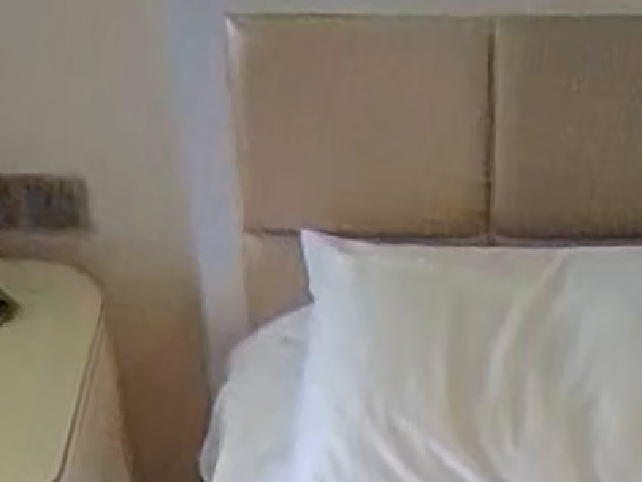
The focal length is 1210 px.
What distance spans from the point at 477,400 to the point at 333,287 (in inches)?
9.51

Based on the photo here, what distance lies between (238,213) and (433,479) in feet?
1.901

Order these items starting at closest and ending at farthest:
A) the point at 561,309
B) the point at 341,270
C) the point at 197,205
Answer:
the point at 561,309, the point at 341,270, the point at 197,205

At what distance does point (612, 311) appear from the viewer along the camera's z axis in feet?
4.354

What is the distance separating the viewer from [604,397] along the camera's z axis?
1.296 metres

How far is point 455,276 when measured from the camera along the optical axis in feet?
4.554

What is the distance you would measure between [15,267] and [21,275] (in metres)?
0.018

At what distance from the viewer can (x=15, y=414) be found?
5.617ft

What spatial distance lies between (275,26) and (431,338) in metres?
0.419

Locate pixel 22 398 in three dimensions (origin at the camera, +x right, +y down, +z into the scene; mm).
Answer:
(-410, 217, 1715)

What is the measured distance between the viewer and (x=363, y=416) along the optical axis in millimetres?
1190

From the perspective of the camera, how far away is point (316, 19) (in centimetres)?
142.3

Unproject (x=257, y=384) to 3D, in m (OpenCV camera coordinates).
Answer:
(-0.081, 0.186, 1.589)

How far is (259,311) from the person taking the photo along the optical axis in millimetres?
1614

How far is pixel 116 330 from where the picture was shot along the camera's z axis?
170.1 centimetres

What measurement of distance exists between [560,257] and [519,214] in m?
0.649

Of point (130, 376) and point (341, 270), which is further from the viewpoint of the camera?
point (130, 376)

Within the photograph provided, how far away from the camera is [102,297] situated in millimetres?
1710

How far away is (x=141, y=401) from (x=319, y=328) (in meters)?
0.312

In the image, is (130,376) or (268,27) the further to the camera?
(130,376)

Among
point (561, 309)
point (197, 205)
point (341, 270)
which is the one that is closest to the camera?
point (561, 309)

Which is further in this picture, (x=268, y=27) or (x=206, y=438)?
(x=206, y=438)

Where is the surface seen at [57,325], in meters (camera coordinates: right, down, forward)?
(-0.362, 0.117, 1.711)
